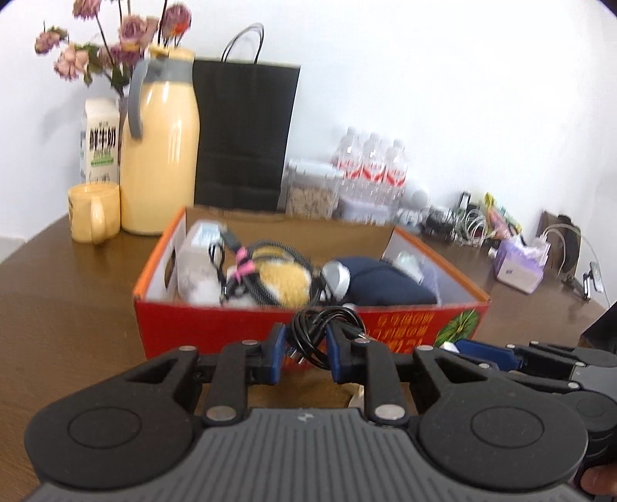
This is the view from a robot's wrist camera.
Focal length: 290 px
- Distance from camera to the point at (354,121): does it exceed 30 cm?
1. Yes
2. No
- 1
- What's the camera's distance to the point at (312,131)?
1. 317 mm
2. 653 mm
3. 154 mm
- 2
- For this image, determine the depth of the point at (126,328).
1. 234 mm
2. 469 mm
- 1
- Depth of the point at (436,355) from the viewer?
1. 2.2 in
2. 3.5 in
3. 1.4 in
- 2
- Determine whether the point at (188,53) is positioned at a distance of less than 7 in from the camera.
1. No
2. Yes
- 1
